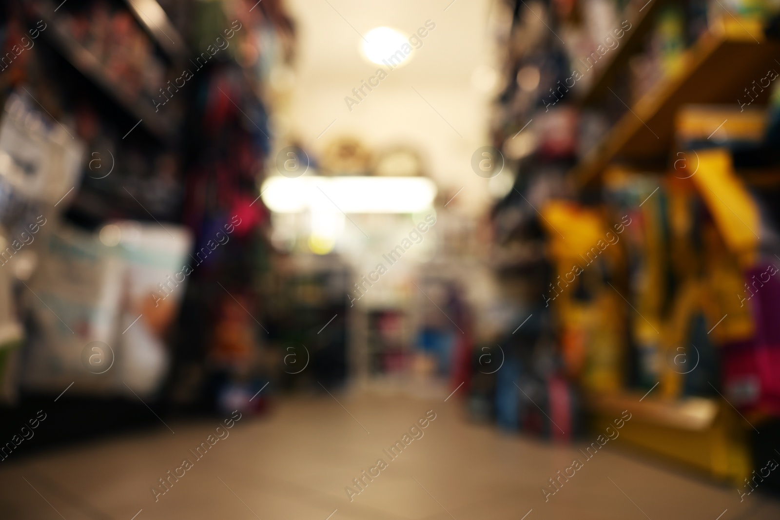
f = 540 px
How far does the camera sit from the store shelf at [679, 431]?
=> 1.45 meters
